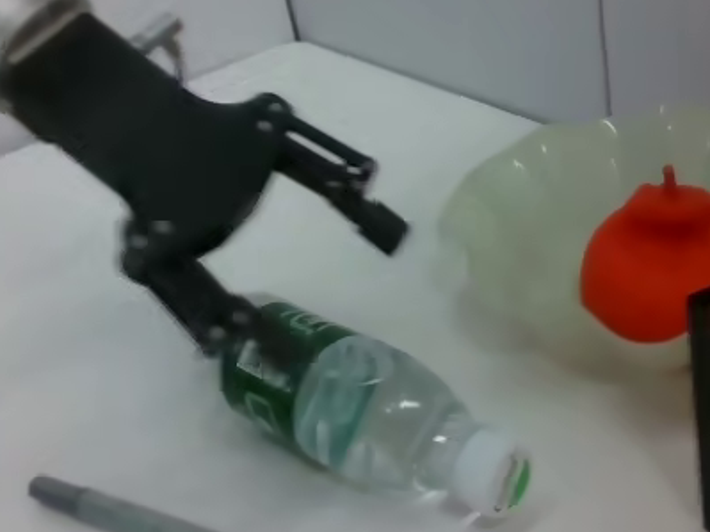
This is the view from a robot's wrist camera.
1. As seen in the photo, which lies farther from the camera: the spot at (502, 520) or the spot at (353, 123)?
spot at (353, 123)
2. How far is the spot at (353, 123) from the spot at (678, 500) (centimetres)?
45.5
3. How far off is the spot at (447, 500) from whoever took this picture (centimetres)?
45.8
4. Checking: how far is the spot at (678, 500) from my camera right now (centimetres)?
43.5
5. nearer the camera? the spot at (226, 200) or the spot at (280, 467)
spot at (226, 200)
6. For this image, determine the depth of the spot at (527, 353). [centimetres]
53.6
